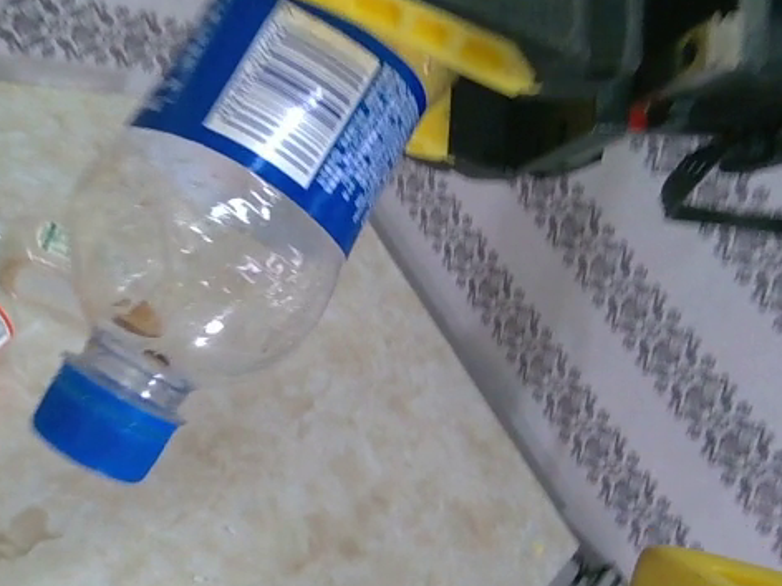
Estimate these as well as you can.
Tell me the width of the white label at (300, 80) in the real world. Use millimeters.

26 mm

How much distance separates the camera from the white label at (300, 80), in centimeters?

13.9 cm

